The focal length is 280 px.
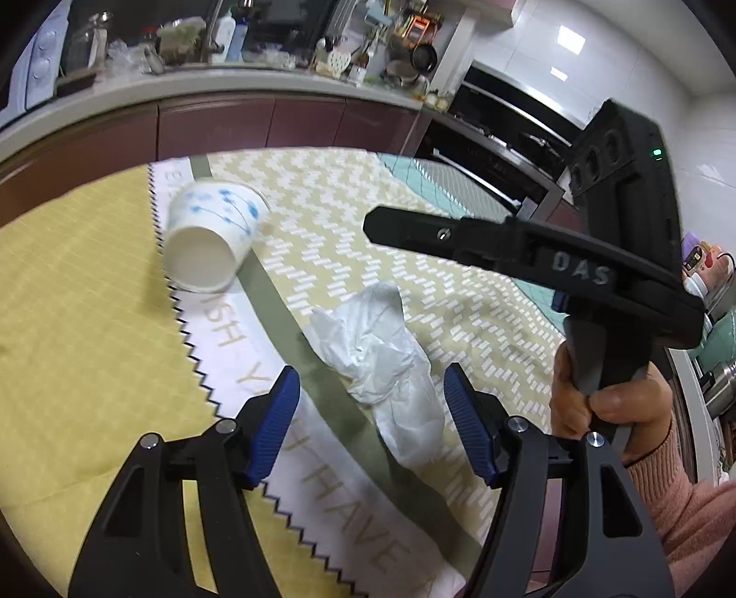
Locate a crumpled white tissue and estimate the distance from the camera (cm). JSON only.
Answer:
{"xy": [382, 364], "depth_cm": 14.4}

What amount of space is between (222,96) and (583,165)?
27.69 inches

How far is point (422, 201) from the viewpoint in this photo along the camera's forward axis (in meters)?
0.391

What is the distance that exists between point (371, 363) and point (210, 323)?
0.339 ft

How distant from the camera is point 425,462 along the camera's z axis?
5.34 inches

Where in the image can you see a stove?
(506, 143)

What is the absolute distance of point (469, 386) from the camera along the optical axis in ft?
0.327

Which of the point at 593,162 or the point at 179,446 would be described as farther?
the point at 593,162

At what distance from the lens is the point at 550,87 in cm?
123.2

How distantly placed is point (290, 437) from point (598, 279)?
15.1cm

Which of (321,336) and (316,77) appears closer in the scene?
(321,336)

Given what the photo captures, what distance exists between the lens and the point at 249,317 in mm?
172

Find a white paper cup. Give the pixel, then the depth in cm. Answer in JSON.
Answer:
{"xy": [214, 239], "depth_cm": 14.6}

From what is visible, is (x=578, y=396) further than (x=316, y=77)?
No

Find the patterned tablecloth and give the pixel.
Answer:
[92,322]

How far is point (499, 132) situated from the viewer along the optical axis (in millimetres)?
1521

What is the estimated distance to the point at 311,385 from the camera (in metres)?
0.157

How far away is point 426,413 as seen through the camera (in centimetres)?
14.0

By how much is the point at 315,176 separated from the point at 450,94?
1917 millimetres

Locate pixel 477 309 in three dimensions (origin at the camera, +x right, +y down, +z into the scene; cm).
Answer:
(10.4, 1.2, 26.5)

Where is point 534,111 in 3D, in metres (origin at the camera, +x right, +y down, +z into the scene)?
(1.096, -1.245, 1.356)
